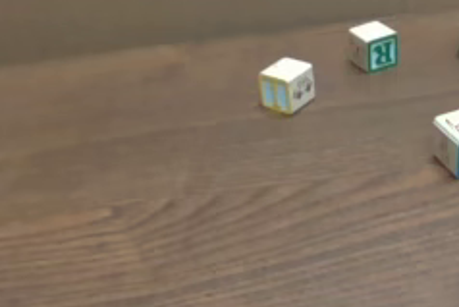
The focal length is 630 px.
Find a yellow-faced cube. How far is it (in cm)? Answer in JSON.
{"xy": [288, 83], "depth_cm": 46.2}
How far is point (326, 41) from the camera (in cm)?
58.8
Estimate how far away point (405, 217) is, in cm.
36.4
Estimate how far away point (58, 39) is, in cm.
63.5
